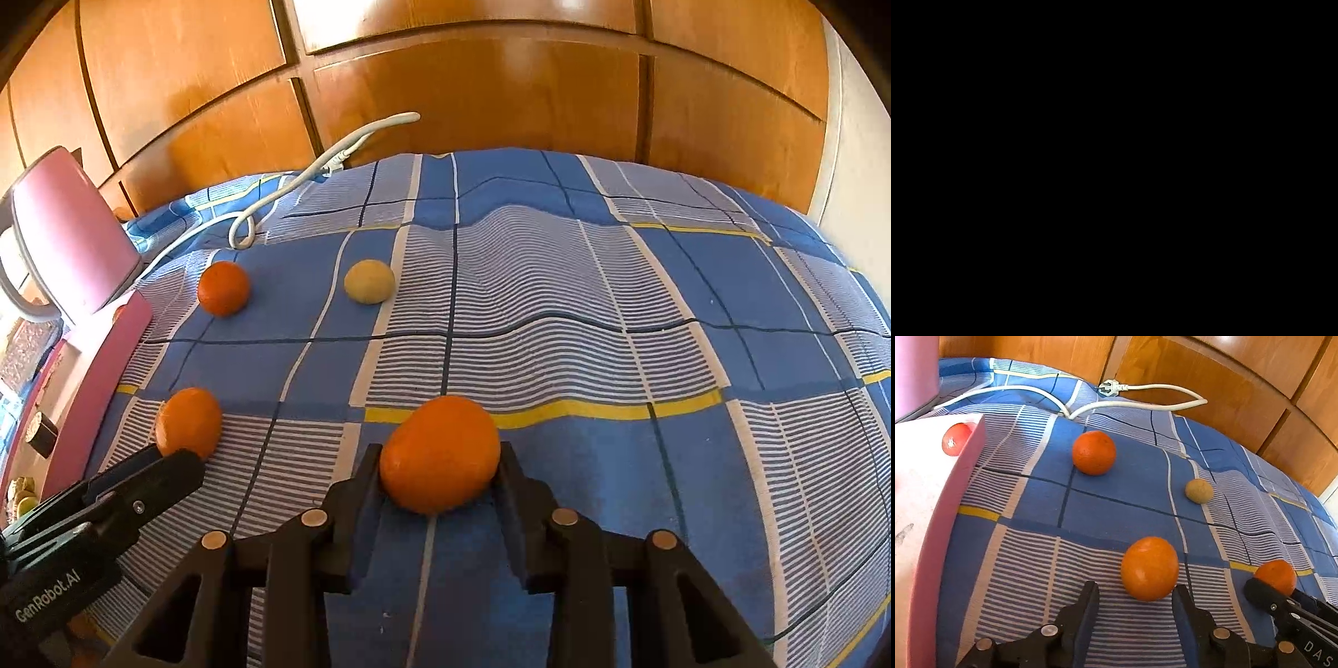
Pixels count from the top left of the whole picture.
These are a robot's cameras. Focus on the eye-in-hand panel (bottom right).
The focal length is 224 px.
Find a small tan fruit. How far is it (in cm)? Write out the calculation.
Pixel: (1198, 491)
Opposite edges: (1199, 478), (1199, 504)
Size in pixels = 504 − 478 = 26 px
Physical size ≈ 2.6 cm
Depth = focal length × physical size ÷ size in pixels = 224 × 2.6 ÷ 26 = 22.4 cm
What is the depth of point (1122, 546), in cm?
15.3
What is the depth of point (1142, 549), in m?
0.119
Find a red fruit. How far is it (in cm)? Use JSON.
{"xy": [955, 439], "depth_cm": 12.6}
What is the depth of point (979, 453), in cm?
14.9
